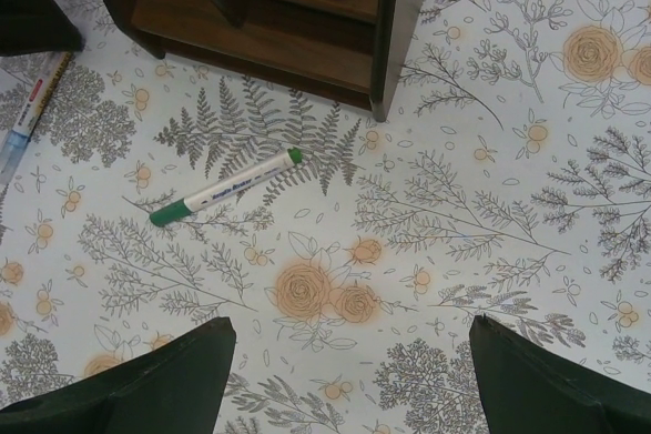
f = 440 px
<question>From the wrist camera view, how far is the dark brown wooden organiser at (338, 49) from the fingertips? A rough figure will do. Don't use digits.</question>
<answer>twenty centimetres</answer>
